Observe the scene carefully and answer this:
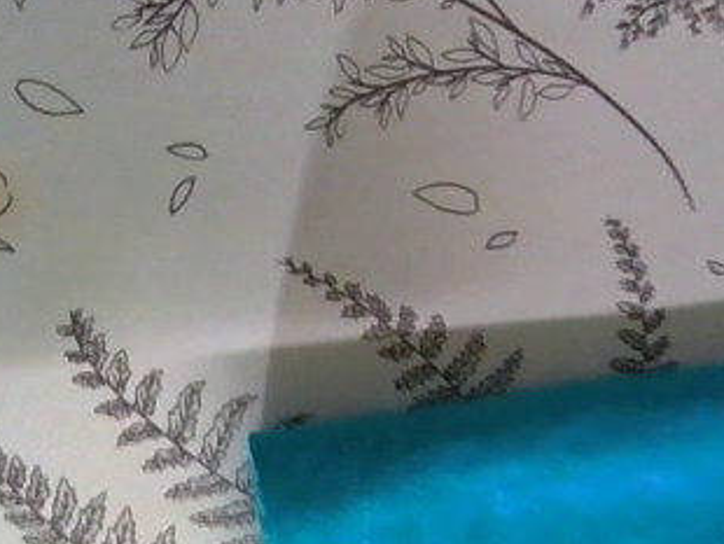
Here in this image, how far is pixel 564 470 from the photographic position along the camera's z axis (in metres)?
0.122

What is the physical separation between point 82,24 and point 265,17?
0.022 meters

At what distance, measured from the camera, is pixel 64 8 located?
0.345 ft

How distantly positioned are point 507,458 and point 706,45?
0.059 metres

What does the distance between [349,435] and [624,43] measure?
61 mm

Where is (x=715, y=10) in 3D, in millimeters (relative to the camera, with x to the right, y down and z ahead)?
(45, -33, 119)

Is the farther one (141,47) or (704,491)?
(704,491)

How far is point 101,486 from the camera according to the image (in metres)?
0.119

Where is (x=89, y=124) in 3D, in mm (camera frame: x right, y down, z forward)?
(-33, -18, 109)

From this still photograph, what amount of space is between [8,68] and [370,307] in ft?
0.177

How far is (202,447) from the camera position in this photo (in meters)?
0.121

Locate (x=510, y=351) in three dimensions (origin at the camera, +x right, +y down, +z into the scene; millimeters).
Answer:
(20, 11, 125)

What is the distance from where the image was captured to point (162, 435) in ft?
0.391

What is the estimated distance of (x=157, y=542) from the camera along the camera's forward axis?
0.123 metres

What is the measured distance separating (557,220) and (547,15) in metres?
0.026

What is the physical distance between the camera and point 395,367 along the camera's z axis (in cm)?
12.3

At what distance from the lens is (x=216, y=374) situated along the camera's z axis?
119 millimetres

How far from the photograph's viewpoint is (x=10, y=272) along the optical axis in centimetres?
11.1

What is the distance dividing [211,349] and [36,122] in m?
0.036
